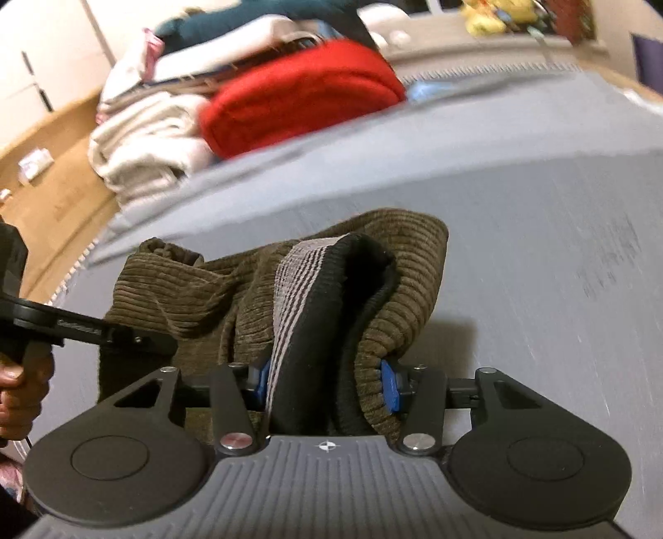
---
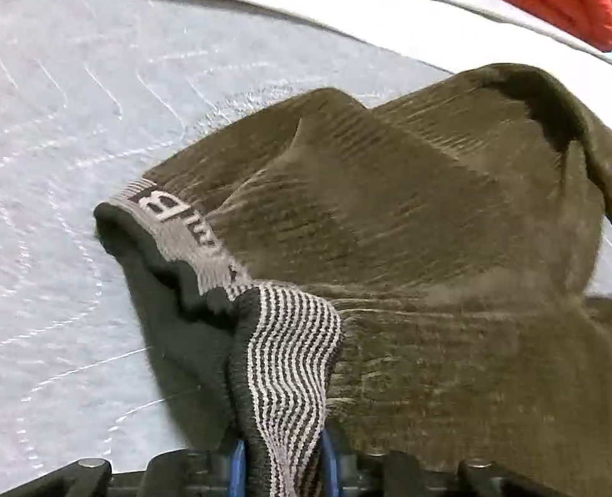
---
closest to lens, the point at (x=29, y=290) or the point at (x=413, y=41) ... point at (x=29, y=290)
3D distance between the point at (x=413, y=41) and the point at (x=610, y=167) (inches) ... 11.5
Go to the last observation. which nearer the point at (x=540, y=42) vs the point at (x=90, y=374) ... point at (x=90, y=374)
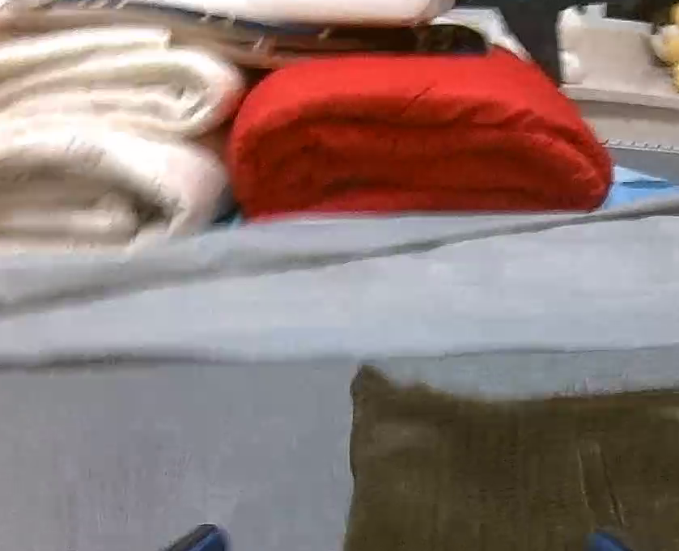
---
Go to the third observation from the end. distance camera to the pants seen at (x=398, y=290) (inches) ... 5.0
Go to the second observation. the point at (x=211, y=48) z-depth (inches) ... 18.4
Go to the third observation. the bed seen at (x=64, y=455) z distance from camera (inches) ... 20.8
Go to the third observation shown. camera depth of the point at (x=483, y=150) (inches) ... 32.2
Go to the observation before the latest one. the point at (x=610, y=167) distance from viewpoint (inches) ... 18.2
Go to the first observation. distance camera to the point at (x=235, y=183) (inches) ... 28.5
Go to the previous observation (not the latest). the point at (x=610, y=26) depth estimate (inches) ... 26.0
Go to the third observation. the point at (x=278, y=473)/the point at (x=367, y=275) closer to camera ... point at (x=278, y=473)
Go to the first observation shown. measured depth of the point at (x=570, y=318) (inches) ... 7.6
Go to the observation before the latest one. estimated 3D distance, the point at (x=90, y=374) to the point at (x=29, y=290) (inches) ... 3.1
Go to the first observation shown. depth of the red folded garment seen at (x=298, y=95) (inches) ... 26.7
